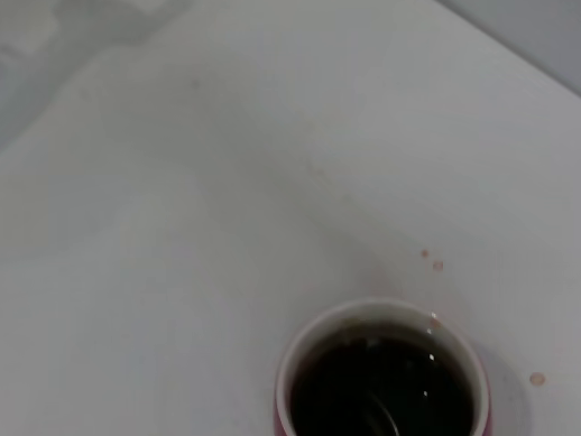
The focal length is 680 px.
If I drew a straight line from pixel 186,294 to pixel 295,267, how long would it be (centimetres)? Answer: 6.3 cm
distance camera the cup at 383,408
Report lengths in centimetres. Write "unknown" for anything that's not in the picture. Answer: 30.4 cm
